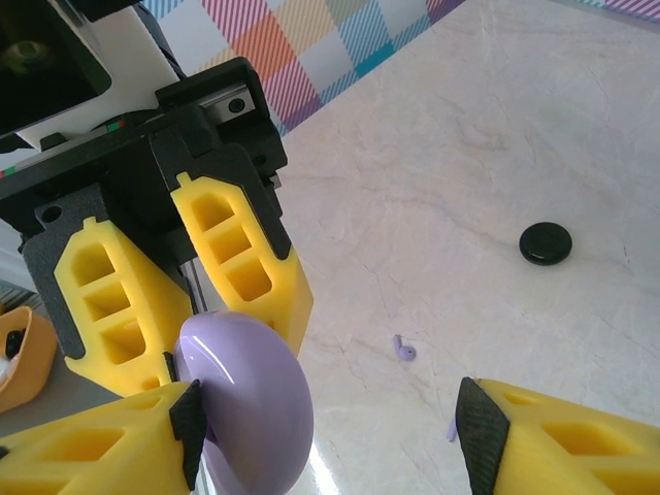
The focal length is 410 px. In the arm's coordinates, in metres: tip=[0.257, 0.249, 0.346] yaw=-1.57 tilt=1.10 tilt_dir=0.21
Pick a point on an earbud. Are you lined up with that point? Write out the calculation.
Earbud: at (404, 351)
Where the gripper would land if lowered straight down: (477, 489)
Error right in the picture ≈ -0.048 m
Error up in the picture ≈ 0.131 m
Picture right, in the arm's axes = (cos(yaw), sin(yaw)) = (cos(-1.57), sin(-1.57)) = (0.001, -1.000)
Picture up, in the arm's axes = (-sin(yaw), cos(yaw)) = (1.000, 0.001)
Move = error right · picture right + error up · picture up = -0.048 · (0.001, -1.000) + 0.131 · (1.000, 0.001) = (0.131, 0.048) m
Target = tip + move = (0.257, 0.249) + (0.131, 0.048) = (0.388, 0.297) m
Length of the move = √(0.131² + 0.048²) = 0.140 m
Lined up (within 0.02 m)? 0.140 ≥ 0.02, so no
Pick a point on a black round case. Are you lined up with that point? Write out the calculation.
Black round case: at (546, 243)
Where the gripper would land if lowered straight down: (477, 489)
Error right in the picture ≈ 0.116 m
Error up in the picture ≈ 0.215 m
Picture right, in the arm's axes = (cos(yaw), sin(yaw)) = (cos(-1.57), sin(-1.57)) = (0.001, -1.000)
Picture up, in the arm's axes = (-sin(yaw), cos(yaw)) = (1.000, 0.001)
Move = error right · picture right + error up · picture up = 0.116 · (0.001, -1.000) + 0.215 · (1.000, 0.001) = (0.215, -0.116) m
Target = tip + move = (0.257, 0.249) + (0.215, -0.116) = (0.472, 0.133) m
Length of the move = √(0.215² + (-0.116)²) = 0.244 m
Lined up (within 0.02 m)? 0.244 ≥ 0.02, so no
